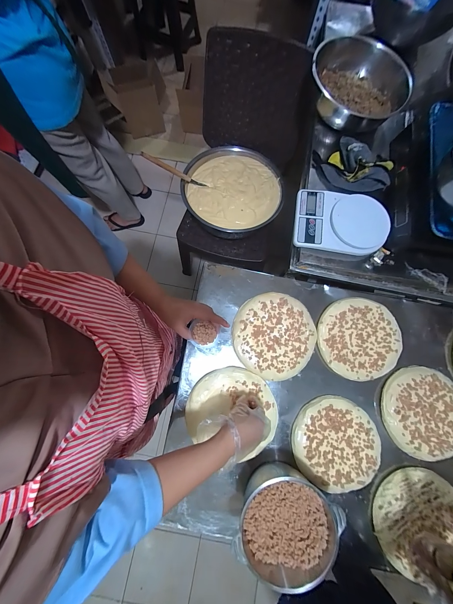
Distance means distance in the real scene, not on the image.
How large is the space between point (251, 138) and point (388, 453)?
107.7 cm

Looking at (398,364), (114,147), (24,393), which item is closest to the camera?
(24,393)

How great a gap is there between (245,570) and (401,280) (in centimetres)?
152.6

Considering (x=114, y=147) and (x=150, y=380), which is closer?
(x=150, y=380)

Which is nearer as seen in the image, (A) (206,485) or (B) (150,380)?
(B) (150,380)

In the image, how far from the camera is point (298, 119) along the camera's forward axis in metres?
0.747

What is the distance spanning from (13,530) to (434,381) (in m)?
0.742

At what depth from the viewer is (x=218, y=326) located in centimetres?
46.0

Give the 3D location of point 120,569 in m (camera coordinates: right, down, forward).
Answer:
(-0.528, 1.336, 1.103)

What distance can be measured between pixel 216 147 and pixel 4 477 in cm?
103.8

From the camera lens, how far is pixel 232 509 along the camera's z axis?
1.572ft

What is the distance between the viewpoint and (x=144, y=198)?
1.414 m

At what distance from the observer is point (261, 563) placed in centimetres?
40.1

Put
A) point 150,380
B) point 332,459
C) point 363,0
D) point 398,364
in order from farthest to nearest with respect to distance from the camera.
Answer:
point 363,0 > point 398,364 > point 332,459 > point 150,380

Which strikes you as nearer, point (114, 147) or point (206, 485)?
point (206, 485)

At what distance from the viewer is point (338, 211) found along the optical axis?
0.525 meters

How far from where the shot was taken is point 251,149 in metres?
0.877

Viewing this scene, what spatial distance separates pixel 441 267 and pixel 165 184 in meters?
1.436

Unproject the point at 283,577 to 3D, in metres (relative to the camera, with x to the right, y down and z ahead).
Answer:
(0.100, 0.486, 0.390)

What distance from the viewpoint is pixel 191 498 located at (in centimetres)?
48.8

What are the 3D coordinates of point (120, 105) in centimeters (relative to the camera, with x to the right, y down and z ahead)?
(-65.6, -121.1, 136.0)

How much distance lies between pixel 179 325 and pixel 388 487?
22.86 inches

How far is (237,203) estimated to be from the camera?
2.647 ft
